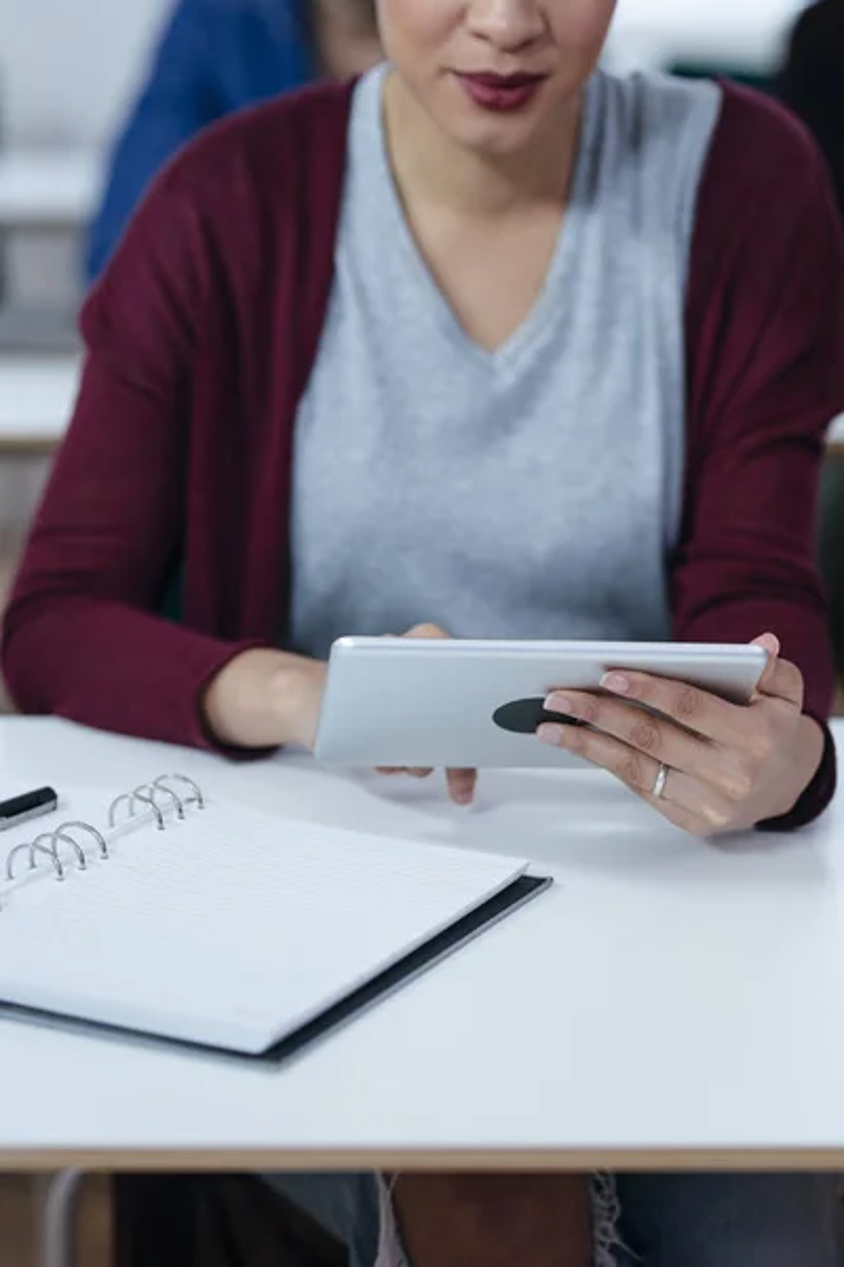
the gray v-neck top camera distance ... 1.99m
the tablet depth (from camera) ... 1.61m
viewer distance to the spot at pixel [461, 1071] ... 1.41m
the spot at pixel [188, 387] range from camera ... 1.99m
farther of the spot at pixel [591, 22] and the spot at pixel [642, 1046] ... the spot at pixel [591, 22]
distance from the tablet at [488, 693] to the gray v-neck top at [515, 419] ... 0.42m
the spot at pixel [642, 1046] to the spot at pixel [188, 387] straight line ... 0.69m
